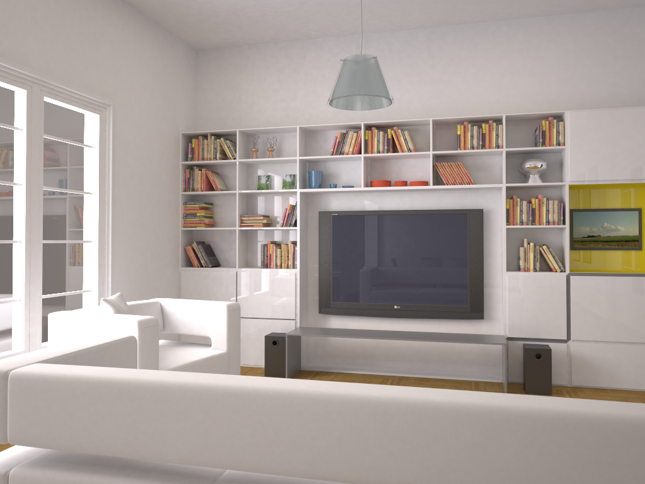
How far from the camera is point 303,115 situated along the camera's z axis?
20.0 feet

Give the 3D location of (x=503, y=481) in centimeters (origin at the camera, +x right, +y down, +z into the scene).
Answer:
(49, 68, 151)

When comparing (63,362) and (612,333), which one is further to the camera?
(612,333)

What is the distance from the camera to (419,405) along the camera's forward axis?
5.17 feet

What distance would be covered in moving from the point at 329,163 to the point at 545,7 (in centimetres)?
254

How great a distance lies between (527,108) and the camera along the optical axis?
18.0 ft

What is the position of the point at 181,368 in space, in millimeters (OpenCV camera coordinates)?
(-913, 895, 3621)

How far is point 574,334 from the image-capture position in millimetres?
4982

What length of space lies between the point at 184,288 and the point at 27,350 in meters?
2.13

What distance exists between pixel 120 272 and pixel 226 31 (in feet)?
8.93

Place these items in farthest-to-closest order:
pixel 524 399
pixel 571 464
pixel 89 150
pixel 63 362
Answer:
1. pixel 89 150
2. pixel 63 362
3. pixel 524 399
4. pixel 571 464

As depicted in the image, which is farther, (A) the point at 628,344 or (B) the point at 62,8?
(A) the point at 628,344

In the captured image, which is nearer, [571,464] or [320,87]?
[571,464]

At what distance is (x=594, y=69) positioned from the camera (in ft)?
17.5

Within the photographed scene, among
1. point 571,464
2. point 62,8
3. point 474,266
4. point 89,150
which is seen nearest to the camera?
point 571,464

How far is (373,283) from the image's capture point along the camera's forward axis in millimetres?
5681

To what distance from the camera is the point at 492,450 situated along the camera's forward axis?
59.8 inches

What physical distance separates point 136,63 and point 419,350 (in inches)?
154

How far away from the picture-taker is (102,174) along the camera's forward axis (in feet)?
15.7

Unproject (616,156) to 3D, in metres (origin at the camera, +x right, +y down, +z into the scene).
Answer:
(2.59, -0.65, 4.92)

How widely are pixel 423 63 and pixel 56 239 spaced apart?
3.86 meters

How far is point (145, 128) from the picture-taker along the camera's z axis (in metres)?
5.41

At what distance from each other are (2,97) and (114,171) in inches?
48.3
